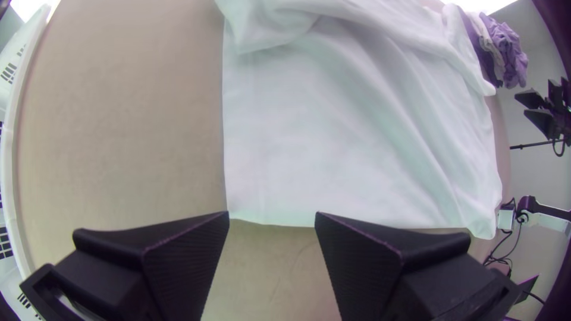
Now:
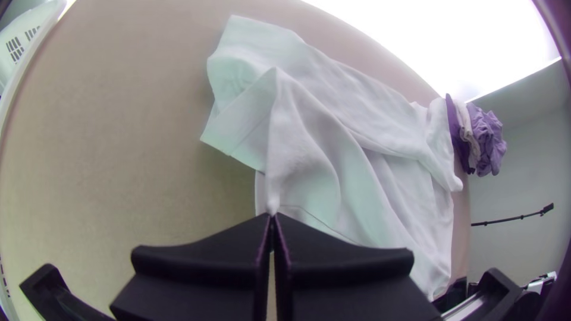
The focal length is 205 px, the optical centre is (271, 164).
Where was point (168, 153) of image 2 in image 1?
[185, 65]
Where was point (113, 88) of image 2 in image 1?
[119, 34]
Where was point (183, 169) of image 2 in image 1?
[204, 74]
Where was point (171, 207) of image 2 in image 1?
[197, 114]
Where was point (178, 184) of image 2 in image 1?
[201, 90]
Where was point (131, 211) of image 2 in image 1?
[154, 132]
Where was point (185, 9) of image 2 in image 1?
out of view
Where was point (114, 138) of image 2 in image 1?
[127, 71]
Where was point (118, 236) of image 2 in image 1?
[143, 165]
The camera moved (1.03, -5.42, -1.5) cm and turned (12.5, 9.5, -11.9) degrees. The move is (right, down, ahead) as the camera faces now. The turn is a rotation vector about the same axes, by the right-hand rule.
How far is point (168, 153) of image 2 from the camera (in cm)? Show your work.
Match in image 1: (185, 65)
Lens distortion: too large to triangulate
Depth ≈ 15.9 cm
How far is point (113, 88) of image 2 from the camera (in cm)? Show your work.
Match in image 1: (119, 34)
Lens distortion: too large to triangulate
Depth ≈ 14.6 cm
